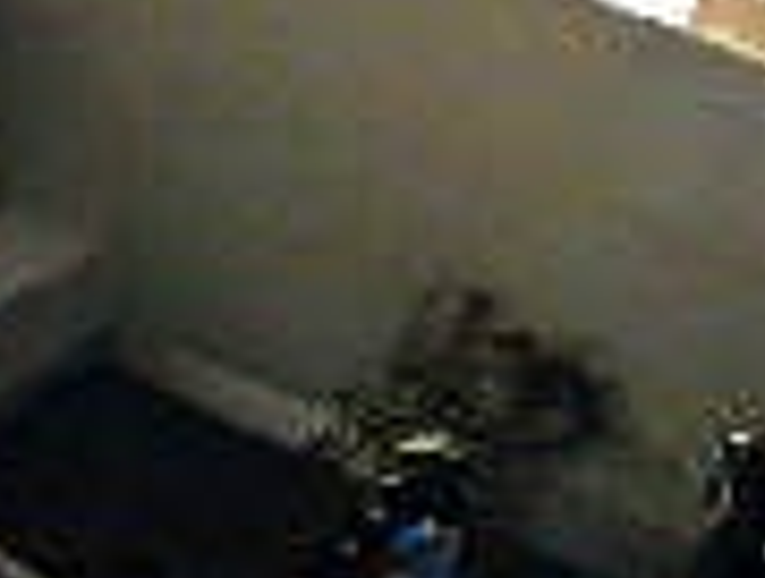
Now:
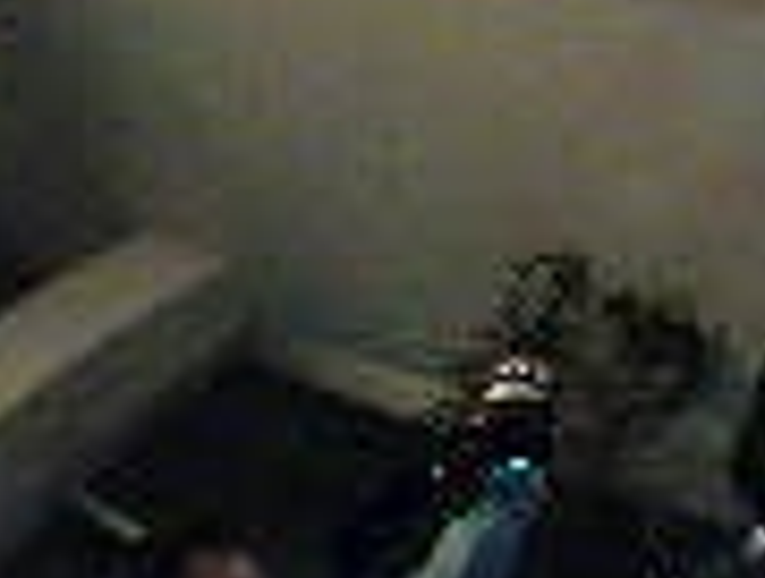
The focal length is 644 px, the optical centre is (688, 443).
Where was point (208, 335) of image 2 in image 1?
[69, 330]
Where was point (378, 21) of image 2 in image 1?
[301, 15]
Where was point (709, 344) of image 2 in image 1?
[601, 394]
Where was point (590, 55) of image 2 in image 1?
[523, 86]
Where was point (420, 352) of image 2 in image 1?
[292, 370]
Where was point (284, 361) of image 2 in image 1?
[146, 366]
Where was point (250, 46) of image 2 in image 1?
[157, 20]
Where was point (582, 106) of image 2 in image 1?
[505, 136]
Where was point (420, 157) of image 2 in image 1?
[322, 164]
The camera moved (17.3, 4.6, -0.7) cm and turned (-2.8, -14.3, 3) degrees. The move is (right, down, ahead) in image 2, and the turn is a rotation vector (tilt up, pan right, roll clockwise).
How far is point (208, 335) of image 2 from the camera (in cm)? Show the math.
Same point in image 1: (69, 330)
Lens distortion: too large to triangulate
Estimated depth ~ 274.1 cm
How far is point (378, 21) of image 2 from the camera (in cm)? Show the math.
Same point in image 1: (301, 15)
Lens distortion: too large to triangulate
Estimated depth ~ 172.8 cm
